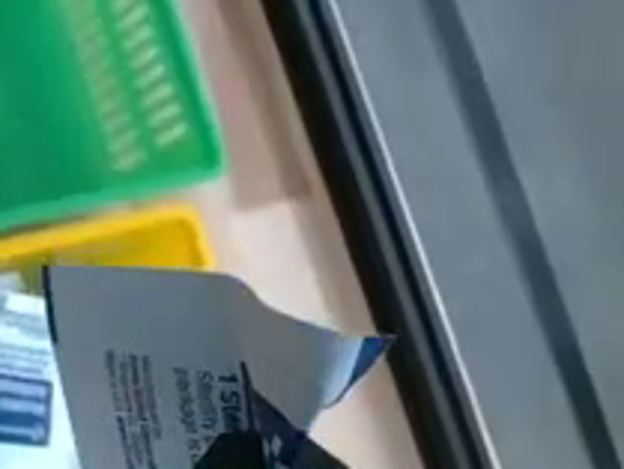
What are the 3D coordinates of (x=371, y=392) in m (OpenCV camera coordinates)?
(0.024, 0.068, 0.416)

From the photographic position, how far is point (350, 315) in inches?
16.58

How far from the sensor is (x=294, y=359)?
0.11 meters

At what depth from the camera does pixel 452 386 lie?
1.398 ft

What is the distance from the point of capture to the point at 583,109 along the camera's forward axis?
219.3 cm

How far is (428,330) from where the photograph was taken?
0.43 metres

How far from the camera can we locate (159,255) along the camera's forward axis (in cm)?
32.2

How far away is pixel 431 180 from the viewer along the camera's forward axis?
1.85 m

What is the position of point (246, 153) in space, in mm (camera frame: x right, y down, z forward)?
(-29, -33, 408)

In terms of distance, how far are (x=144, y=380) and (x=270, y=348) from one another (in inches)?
0.74

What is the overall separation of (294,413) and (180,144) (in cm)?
23.6

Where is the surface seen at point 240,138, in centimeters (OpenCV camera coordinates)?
(-3.1, -3.9, 40.8)

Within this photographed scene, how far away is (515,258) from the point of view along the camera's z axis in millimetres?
1940

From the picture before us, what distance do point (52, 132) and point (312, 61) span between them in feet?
0.43

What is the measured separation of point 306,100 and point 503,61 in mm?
1695

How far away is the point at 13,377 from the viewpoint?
0.868 ft

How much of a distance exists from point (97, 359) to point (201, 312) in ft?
0.06
